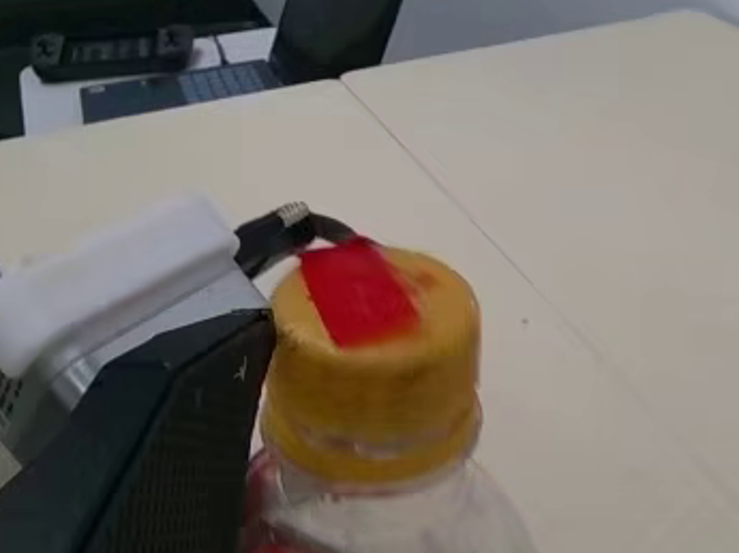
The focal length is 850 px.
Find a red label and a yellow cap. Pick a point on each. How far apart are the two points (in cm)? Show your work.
Red label: pixel (360, 296), depth ≈ 11.1 cm
Yellow cap: pixel (380, 412), depth ≈ 10.5 cm
Gap across the image ≈ 1.4 cm
Depth gap = 11.1 − 10.5 = 0.6 cm
Distance = √(gap across the image² + depth gap²) = √(1.4² + 0.6²) = 1.5 cm
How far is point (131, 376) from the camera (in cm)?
7.6
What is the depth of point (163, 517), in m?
0.070
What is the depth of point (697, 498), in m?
0.347
